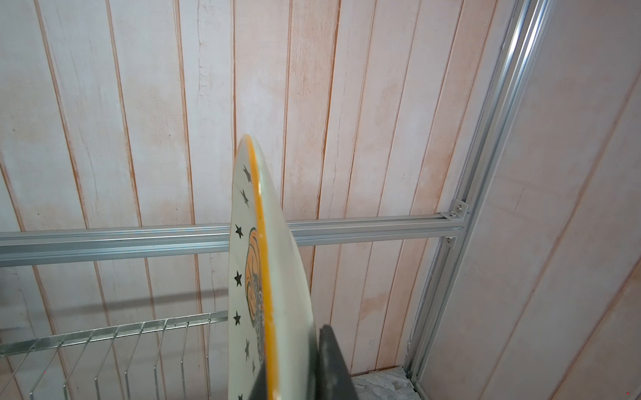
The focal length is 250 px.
The surface at (295, 103) vs the surface at (324, 209), which is nearer the lens? Answer: the surface at (295, 103)
Estimate the distance that separates the surface at (455, 72) and the surface at (522, 44). Answer in centimetres. Answer: 9.6 centimetres
Compare the depth of the surface at (324, 289) and the surface at (303, 39); which is closer to the camera? Answer: the surface at (303, 39)
How far away from the viewer does the surface at (455, 72) sit? Answer in centimetres. Answer: 42.6 centimetres
Can you measure the surface at (514, 113) to the surface at (324, 289)? Answer in centimetres. Answer: 44.9 centimetres
